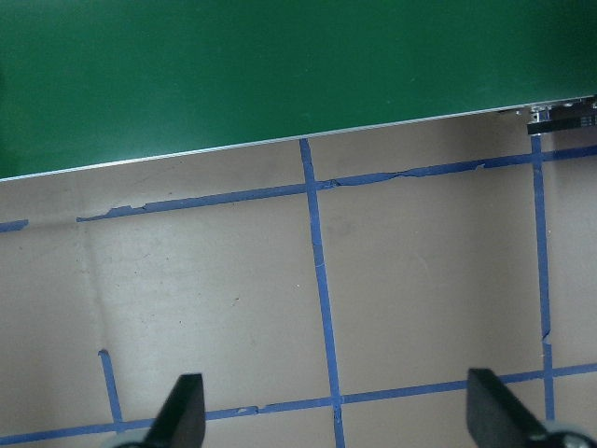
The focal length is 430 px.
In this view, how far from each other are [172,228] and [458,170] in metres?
0.31

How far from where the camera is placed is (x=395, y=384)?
482mm

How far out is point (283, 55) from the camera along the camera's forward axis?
0.37 meters

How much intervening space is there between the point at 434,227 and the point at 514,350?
6.56 inches

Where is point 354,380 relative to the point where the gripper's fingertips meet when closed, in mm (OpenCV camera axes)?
(49, 116, 321)

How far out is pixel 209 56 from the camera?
36.5 cm

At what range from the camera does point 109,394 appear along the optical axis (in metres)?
0.48

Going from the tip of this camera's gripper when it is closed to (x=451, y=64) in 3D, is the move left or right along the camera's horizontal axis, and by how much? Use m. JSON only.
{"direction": "right", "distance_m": 0.117}

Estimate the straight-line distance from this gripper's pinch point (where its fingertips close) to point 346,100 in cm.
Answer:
26.7

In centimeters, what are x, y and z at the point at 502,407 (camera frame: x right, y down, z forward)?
(5.6, 5.0, 11.9)

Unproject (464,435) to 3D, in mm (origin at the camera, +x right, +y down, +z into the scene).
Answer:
(185, 239, 490)

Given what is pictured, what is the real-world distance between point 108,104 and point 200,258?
0.18 meters

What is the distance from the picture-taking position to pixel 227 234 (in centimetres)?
45.9

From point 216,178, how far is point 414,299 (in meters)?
0.25

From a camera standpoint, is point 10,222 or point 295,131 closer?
point 295,131

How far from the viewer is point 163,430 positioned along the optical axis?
11.1cm

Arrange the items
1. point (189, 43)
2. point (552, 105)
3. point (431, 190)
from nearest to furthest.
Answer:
point (189, 43), point (552, 105), point (431, 190)

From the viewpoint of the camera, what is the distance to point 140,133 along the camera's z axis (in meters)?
0.37

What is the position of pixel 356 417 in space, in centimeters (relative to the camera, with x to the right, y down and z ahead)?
(6.3, 21.7, 48.7)

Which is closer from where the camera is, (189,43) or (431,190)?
(189,43)

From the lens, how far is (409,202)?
0.46 m

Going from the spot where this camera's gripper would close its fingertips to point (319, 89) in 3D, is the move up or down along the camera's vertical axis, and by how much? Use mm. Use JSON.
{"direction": "up", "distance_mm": 172}

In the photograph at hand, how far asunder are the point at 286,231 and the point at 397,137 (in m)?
0.15

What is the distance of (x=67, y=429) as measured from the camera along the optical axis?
486 millimetres

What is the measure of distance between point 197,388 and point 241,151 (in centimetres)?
33.7

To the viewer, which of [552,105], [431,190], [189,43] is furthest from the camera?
[431,190]
